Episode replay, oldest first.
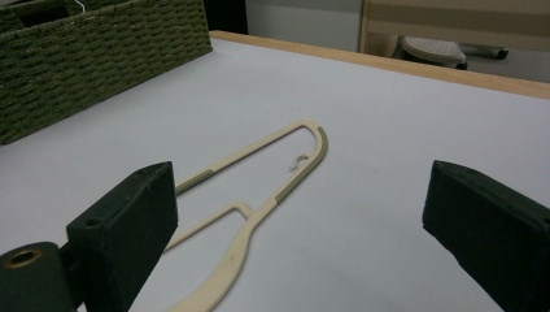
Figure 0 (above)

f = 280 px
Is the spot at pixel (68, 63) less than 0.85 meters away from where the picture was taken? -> Yes.
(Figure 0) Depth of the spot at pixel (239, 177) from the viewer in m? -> 0.280 meters.
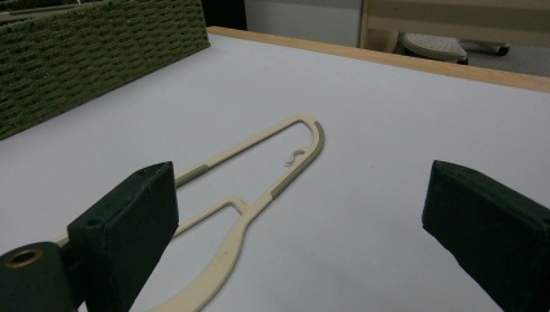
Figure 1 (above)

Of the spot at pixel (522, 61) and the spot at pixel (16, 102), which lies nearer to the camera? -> The spot at pixel (16, 102), by the look of it.
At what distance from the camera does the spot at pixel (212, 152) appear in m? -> It's roughly 0.304 meters from the lens.
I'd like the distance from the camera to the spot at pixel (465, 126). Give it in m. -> The depth is 0.294 meters.
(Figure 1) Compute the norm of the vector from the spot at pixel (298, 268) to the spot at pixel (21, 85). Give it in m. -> approx 0.413 meters
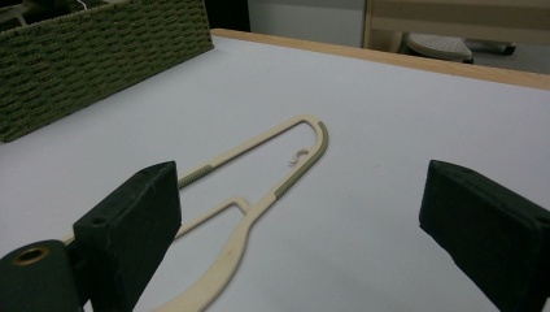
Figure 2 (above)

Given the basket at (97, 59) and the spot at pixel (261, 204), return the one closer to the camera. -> Should be the spot at pixel (261, 204).
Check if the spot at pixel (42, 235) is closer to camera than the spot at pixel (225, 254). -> No.
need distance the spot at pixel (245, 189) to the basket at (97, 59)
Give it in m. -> approx 0.328 meters
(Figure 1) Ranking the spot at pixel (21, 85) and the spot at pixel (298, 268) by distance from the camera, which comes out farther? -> That's the spot at pixel (21, 85).
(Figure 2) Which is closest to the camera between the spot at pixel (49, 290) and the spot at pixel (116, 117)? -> The spot at pixel (49, 290).
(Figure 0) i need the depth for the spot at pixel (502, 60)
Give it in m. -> 1.645 meters, roughly.
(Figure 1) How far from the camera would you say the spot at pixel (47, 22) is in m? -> The spot at pixel (47, 22) sits about 0.358 meters away.
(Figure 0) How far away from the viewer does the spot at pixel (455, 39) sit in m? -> Maybe 1.225 meters.
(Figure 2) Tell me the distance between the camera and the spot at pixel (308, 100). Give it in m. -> I'd estimate 0.367 meters.
